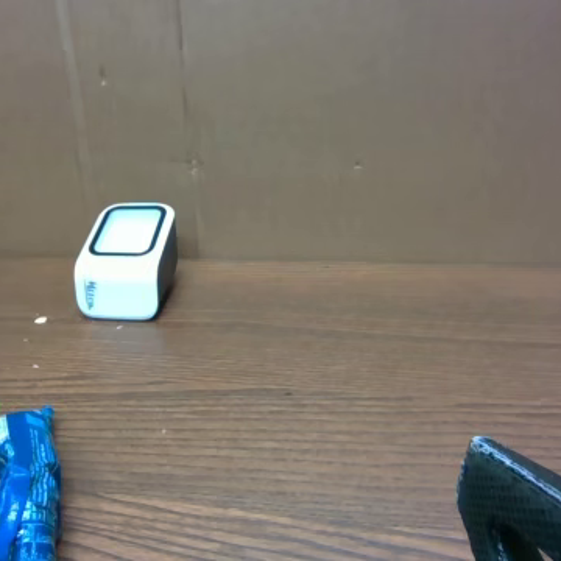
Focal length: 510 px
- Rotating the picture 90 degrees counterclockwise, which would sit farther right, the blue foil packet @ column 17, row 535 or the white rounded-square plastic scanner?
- the blue foil packet
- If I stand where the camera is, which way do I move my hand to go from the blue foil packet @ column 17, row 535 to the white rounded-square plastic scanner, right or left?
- right
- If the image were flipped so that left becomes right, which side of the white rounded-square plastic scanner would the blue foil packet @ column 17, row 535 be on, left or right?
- right
